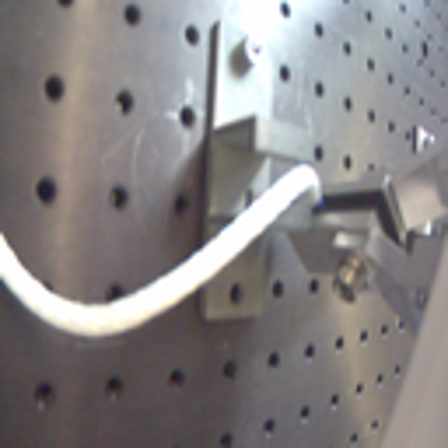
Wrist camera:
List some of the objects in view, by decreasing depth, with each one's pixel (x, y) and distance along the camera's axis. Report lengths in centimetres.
metal screw: [421, 138], 23.3 cm
metal screw: [253, 50], 13.9 cm
metal mounting bracket: [243, 145], 12.1 cm

